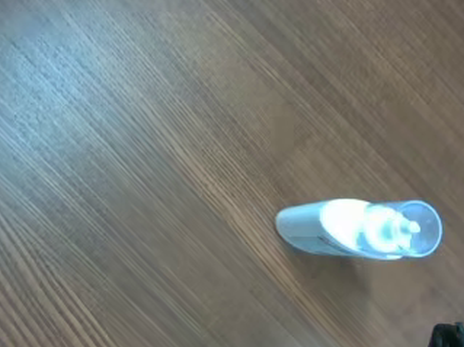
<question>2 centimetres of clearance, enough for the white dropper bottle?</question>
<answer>no</answer>
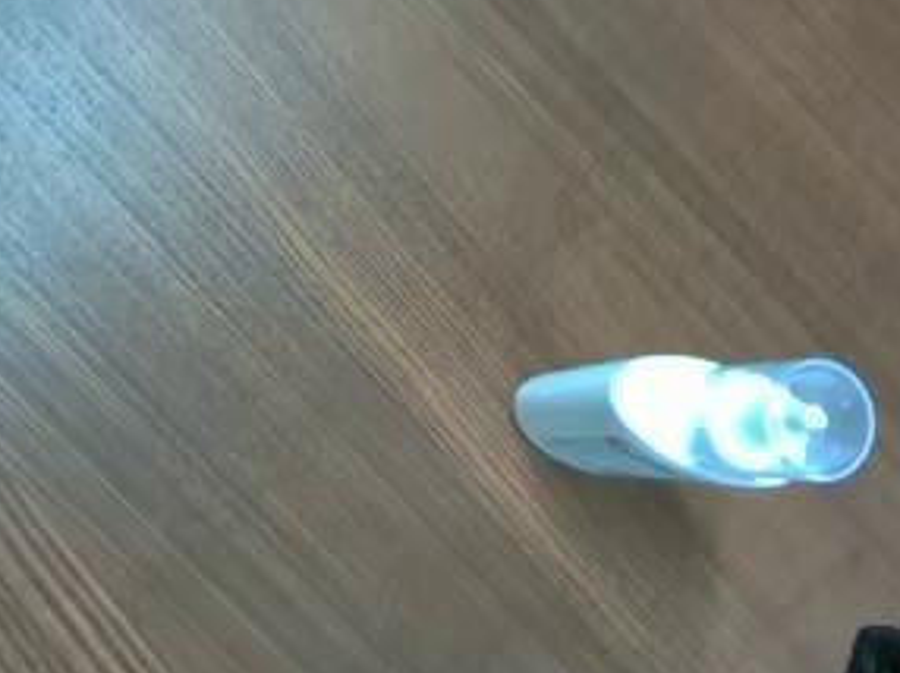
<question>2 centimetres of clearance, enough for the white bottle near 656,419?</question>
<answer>no</answer>
